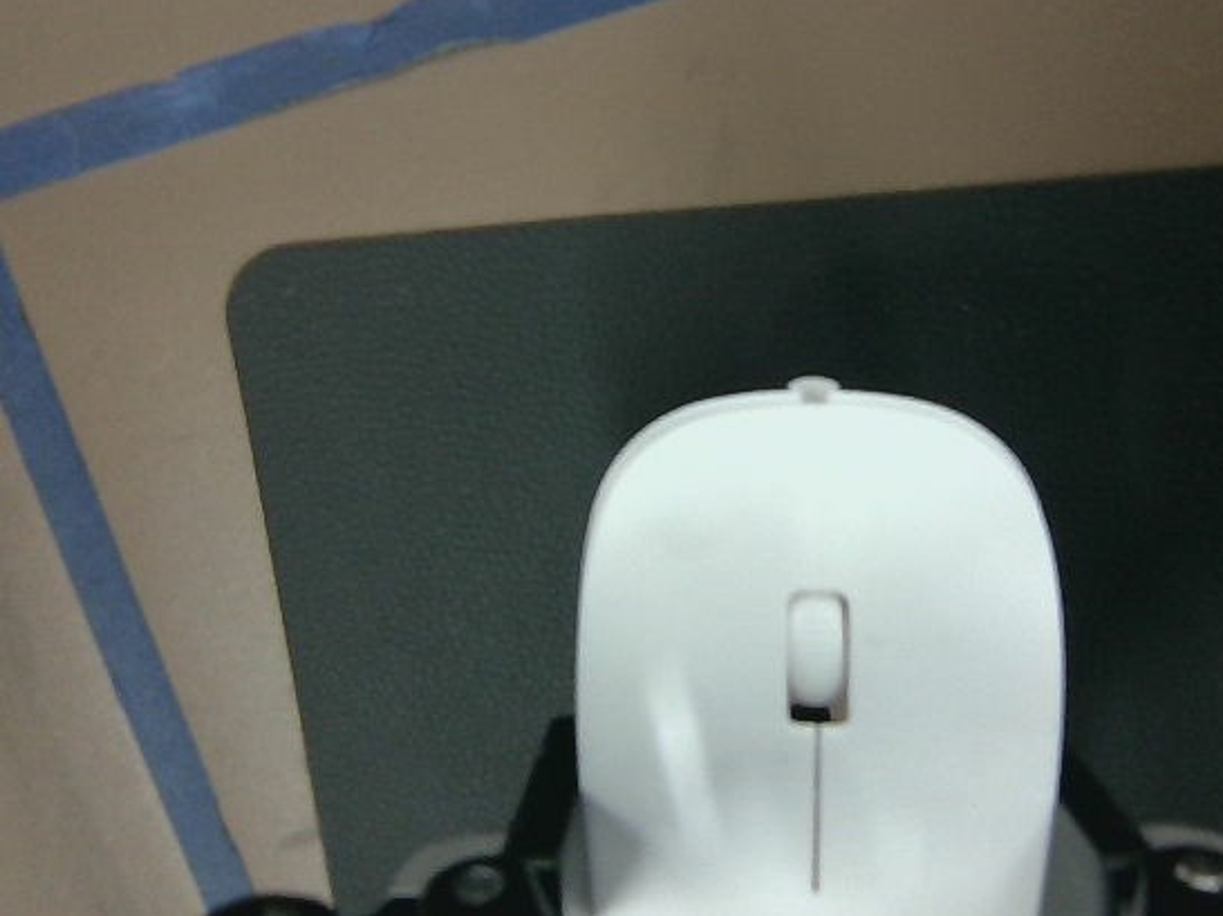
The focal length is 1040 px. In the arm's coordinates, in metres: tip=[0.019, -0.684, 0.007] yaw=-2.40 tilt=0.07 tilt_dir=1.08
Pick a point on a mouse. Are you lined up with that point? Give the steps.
Mouse: at (823, 643)
Spot straight below the gripper: (797, 766)
Gap right in the picture: about 0.004 m
Gap up in the picture: about 0.033 m
Picture right, in the arm's axes = (cos(yaw), sin(yaw)) = (cos(-2.40), sin(-2.40)) = (-0.737, -0.675)
Picture up, in the arm's axes = (-sin(yaw), cos(yaw)) = (0.675, -0.737)
Move = gap right * picture right + gap up * picture up = 0.004 * (-0.737, -0.675) + 0.033 * (0.675, -0.737) = (0.019, -0.027) m
Goal = tip + move = (0.019, -0.684) + (0.019, -0.027) = (0.038, -0.711) m
Length of the move = sqrt(0.019^2 + (-0.027)^2) = 0.033 m
Lined up (within 0.02 m)? 0.033 >= 0.02, so no
